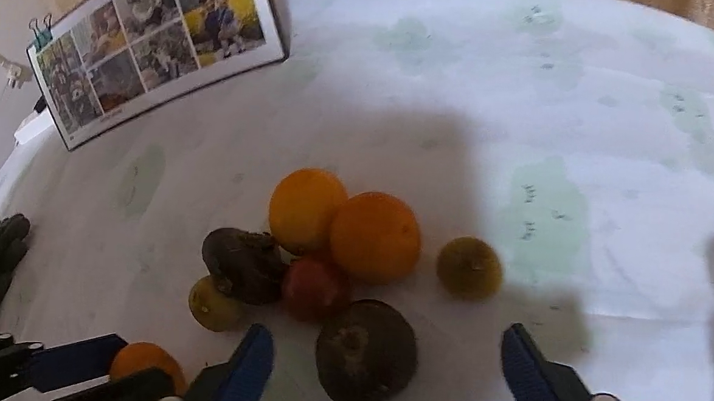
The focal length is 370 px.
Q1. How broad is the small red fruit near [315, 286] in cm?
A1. around 2.8cm

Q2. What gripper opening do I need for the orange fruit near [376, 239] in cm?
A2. around 3.6cm

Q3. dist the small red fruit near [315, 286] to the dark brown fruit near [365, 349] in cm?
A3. around 3.4cm

